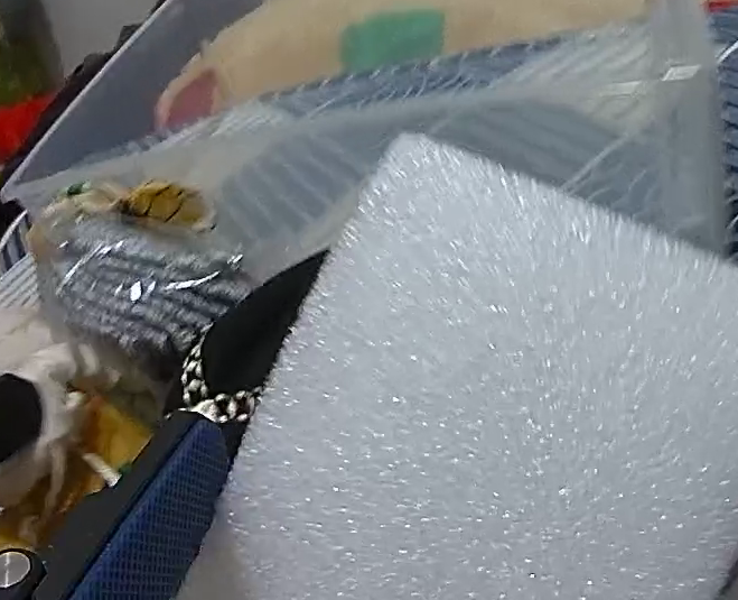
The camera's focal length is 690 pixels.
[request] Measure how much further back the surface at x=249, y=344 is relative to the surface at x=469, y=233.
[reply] around 6.2 cm
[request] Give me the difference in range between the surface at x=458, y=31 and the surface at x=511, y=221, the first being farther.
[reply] around 20.2 cm
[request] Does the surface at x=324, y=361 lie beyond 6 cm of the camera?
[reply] yes
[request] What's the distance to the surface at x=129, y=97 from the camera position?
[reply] around 30.8 cm
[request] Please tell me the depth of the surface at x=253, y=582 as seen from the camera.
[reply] around 10.7 cm
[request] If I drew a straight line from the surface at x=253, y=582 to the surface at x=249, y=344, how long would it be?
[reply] around 7.3 cm
